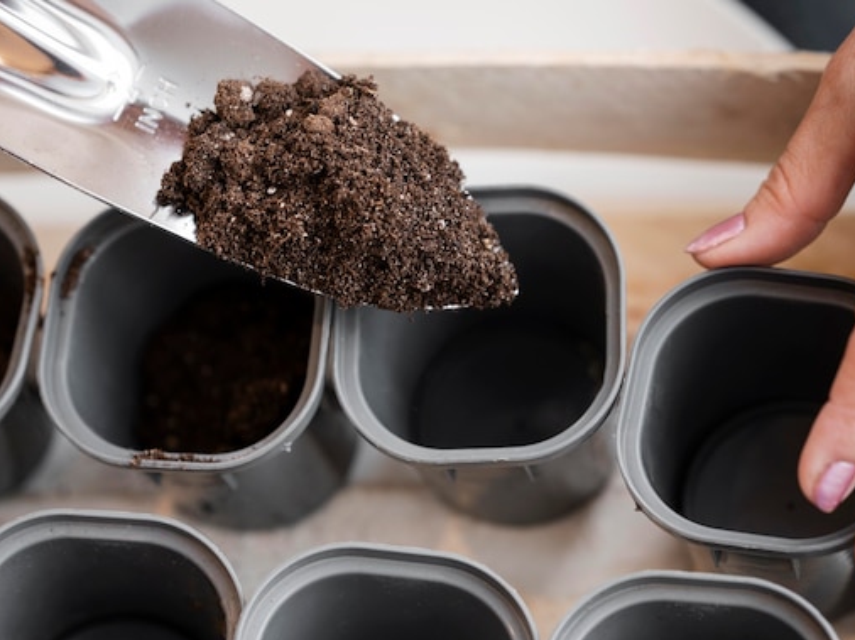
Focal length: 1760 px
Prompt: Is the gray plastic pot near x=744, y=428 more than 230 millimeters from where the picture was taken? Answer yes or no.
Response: yes

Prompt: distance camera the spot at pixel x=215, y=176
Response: 428 millimeters

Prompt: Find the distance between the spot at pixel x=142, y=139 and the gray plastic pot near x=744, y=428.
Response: 183 millimeters

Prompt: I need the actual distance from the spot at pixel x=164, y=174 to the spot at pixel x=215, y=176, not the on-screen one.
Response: 13 millimeters

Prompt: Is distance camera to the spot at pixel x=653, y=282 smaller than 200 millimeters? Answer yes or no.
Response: no

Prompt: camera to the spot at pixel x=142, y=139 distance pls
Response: 433 millimeters

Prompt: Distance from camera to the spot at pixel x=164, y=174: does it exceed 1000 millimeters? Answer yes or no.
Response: no

